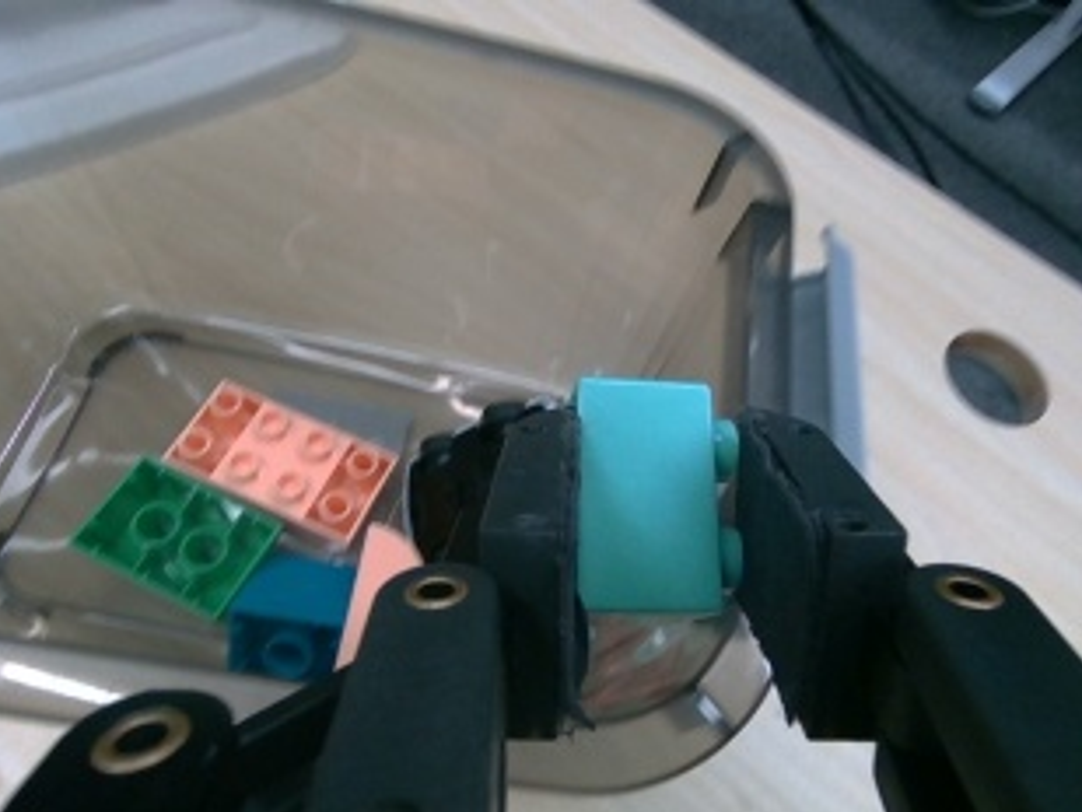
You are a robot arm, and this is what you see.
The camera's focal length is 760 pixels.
Of the blue brick at pixel (288, 617) and the pink brick at pixel (288, 460), the lower depth value goes to the blue brick.
A gripper closing on the green brick at pixel (180, 537) needs an opening of about 31mm.
Comparing how far the green brick at pixel (180, 537) and the teal brick at pixel (642, 491) are from the camera, the nearer is the teal brick.
